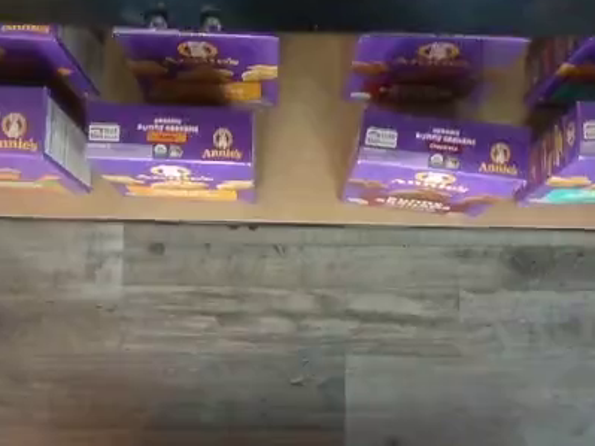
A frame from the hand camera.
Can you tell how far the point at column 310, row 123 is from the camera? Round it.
94 cm
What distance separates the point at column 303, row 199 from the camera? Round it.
93 cm
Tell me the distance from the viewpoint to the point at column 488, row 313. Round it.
98 cm
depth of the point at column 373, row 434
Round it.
96 cm
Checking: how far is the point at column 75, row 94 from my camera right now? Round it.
90 cm
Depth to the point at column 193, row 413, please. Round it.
96 cm
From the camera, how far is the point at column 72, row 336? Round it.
97 cm
